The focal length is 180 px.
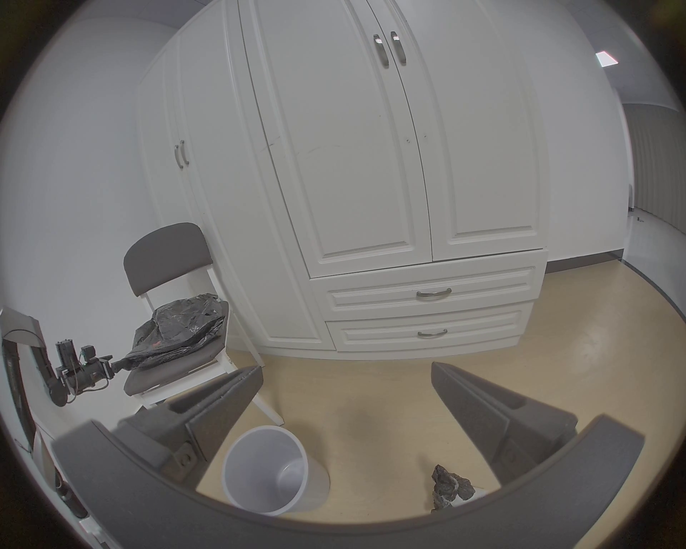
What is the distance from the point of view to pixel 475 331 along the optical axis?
58.7cm

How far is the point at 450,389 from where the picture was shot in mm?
72

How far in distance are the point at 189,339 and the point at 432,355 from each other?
849 millimetres

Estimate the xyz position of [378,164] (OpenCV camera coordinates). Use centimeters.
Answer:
(9.1, -28.4, 42.8)

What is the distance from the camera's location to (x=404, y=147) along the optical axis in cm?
39.4

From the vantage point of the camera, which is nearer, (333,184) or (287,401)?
(333,184)

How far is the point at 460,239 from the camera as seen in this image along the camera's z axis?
467 mm

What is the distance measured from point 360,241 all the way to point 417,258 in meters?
0.17

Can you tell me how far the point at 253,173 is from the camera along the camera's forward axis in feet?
1.64

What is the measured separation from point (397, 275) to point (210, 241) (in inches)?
28.91

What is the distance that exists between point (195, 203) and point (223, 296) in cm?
40.1

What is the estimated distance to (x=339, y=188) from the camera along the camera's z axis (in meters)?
0.48

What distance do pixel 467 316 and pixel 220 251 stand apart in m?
0.97

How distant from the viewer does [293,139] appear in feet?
1.43

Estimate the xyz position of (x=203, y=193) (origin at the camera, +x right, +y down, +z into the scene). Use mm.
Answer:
(-532, -311, 566)

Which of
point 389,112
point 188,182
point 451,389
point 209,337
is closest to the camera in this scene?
point 451,389

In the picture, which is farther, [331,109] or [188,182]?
[188,182]

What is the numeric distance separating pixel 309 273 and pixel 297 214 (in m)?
0.20

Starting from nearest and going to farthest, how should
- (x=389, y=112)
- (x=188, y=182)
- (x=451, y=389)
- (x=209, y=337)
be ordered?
(x=451, y=389) → (x=389, y=112) → (x=209, y=337) → (x=188, y=182)

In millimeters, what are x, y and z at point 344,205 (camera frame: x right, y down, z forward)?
(4, -194, 497)

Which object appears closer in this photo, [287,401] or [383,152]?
[383,152]

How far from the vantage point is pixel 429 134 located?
36.5 centimetres

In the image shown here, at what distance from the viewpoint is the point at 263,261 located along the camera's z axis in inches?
25.37
